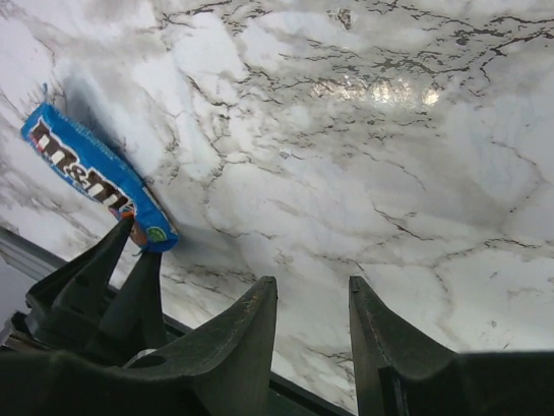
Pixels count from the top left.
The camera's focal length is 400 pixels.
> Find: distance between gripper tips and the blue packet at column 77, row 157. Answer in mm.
192 mm
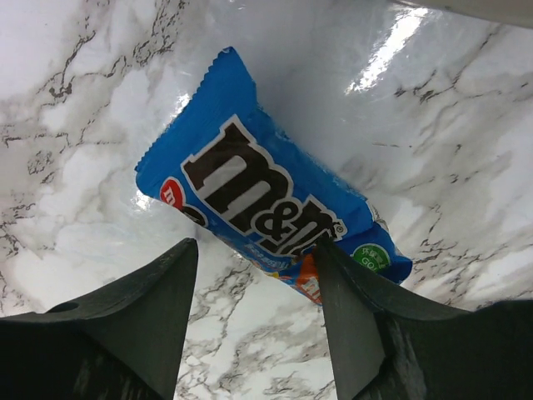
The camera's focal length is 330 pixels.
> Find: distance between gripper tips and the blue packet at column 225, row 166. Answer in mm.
57 mm
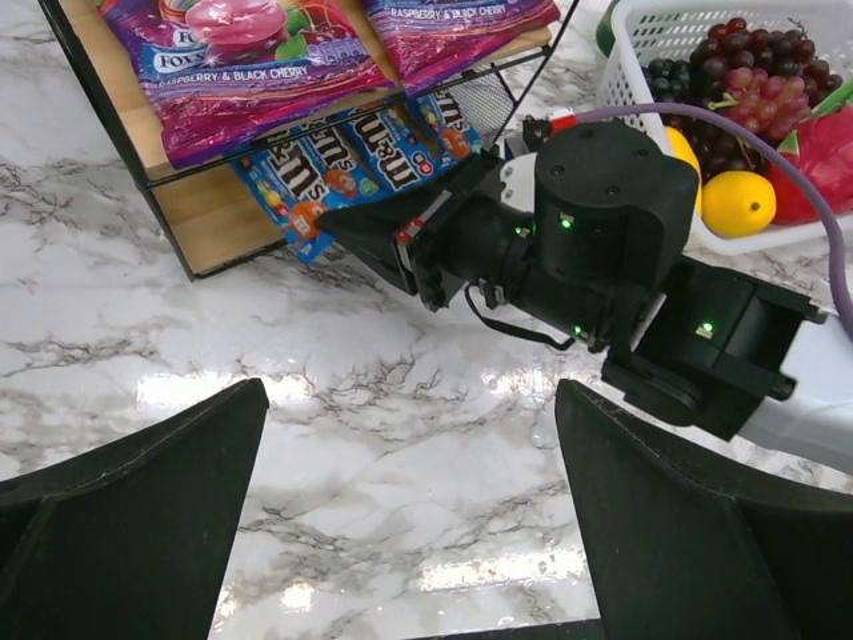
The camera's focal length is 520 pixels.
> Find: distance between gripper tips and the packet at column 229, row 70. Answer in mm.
221 mm
